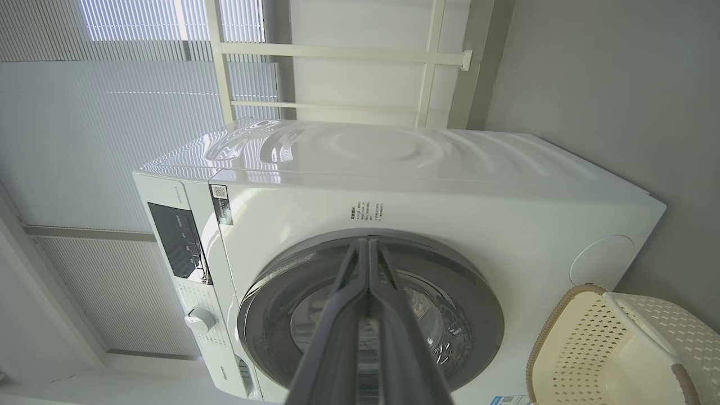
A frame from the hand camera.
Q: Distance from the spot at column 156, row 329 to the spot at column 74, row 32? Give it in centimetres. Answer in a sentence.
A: The vector from the spot at column 74, row 32 to the spot at column 156, row 329 has a length of 178.9 cm.
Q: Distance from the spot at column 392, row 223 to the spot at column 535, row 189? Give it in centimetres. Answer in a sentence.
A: The vector from the spot at column 535, row 189 to the spot at column 392, row 223 has a length of 21.0 cm.
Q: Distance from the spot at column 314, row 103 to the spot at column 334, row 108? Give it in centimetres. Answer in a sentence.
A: The vector from the spot at column 334, row 108 to the spot at column 314, row 103 has a length of 8.7 cm.
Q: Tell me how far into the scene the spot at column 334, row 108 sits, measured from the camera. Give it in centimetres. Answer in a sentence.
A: In this image, the depth of the spot at column 334, row 108 is roughly 114.2 cm.
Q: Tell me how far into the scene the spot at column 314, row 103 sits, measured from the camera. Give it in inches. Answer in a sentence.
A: From the lens, the spot at column 314, row 103 is about 45.0 in away.
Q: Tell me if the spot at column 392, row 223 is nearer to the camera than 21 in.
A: yes
